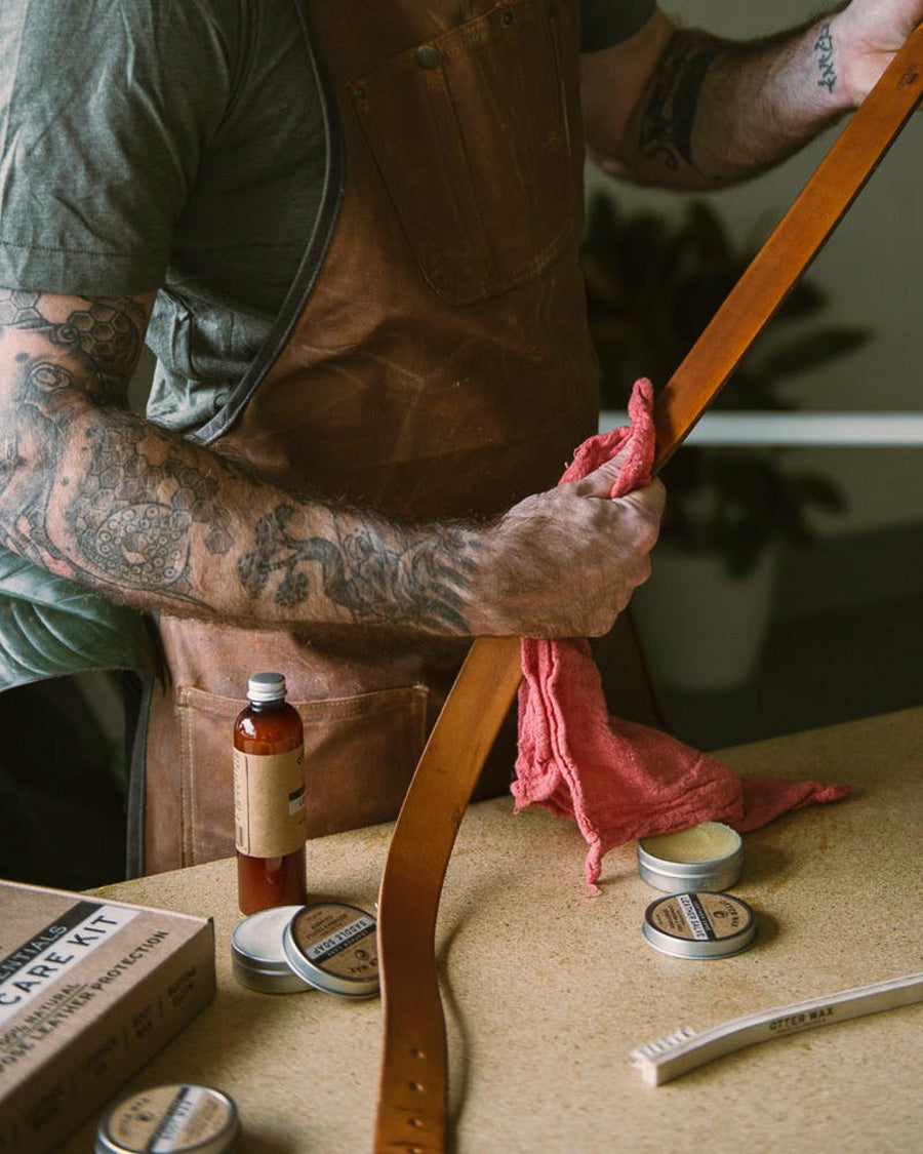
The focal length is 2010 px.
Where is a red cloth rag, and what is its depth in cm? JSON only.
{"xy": [619, 750], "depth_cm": 135.2}
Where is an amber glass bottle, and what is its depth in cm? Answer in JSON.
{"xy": [269, 797], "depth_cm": 126.4}
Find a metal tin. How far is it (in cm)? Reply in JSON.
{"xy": [699, 924], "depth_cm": 125.7}
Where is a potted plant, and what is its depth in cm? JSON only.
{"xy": [707, 481], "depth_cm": 222.5}
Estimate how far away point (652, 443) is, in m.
1.324
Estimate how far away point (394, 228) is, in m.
1.364
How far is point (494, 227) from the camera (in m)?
1.415
